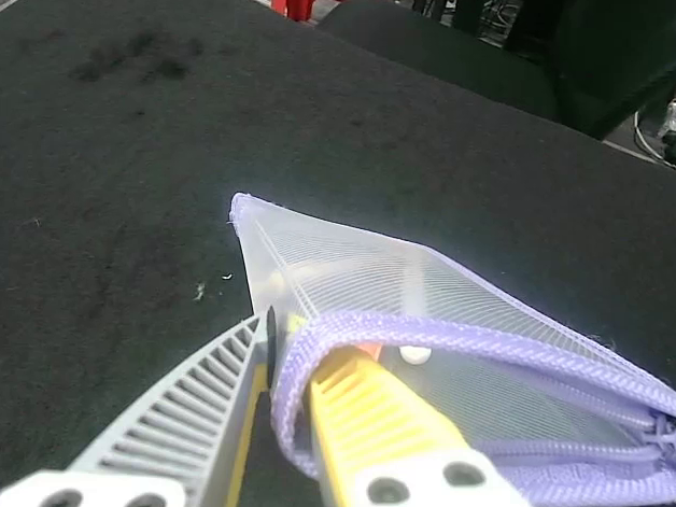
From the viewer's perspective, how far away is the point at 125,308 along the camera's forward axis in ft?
0.87

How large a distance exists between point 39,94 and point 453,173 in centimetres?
29.0

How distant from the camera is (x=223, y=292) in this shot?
27.9 centimetres

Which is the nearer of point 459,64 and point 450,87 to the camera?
point 450,87

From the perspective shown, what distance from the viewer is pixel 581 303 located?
0.30 m

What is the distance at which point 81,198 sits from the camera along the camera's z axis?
295mm

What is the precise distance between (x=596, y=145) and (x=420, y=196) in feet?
0.49

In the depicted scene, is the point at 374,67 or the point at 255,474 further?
the point at 374,67

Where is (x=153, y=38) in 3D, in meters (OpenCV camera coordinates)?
(-0.141, -0.164, 0.368)

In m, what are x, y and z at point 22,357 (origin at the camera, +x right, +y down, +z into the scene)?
(-0.161, 0.053, 0.247)

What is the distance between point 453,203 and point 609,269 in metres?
0.11

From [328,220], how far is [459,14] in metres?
0.56

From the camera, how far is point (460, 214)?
32.7 centimetres

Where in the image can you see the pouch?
(467, 308)

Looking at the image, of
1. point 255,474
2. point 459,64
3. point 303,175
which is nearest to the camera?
point 255,474

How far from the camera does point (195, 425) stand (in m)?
0.09

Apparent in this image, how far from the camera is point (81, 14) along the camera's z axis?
370mm

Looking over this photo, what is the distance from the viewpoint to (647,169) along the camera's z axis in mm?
366
